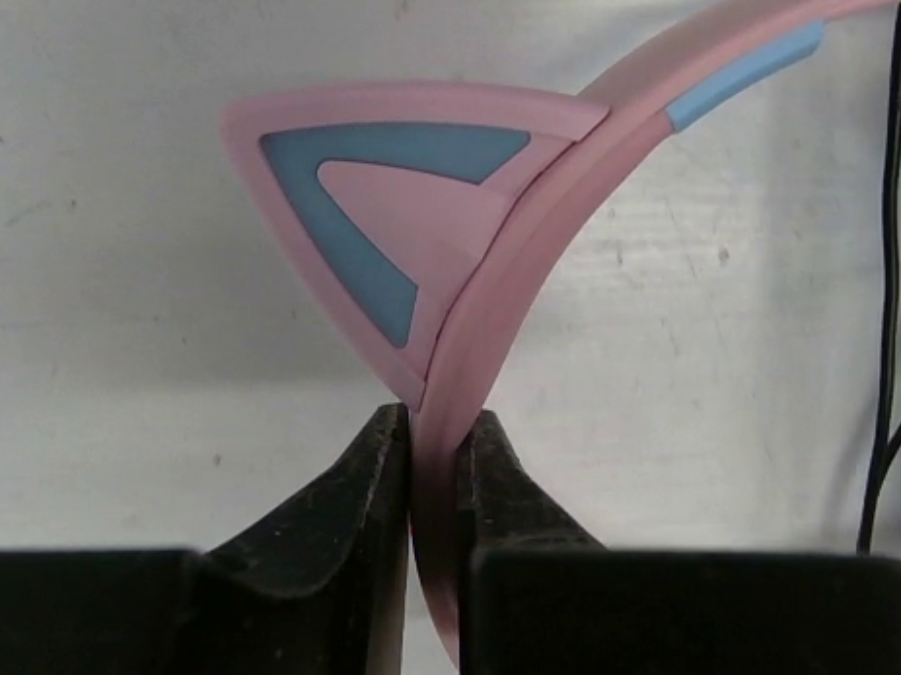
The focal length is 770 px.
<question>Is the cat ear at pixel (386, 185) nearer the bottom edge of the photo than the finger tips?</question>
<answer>no</answer>
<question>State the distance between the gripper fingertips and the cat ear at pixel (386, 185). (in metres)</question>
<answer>0.06 m</answer>
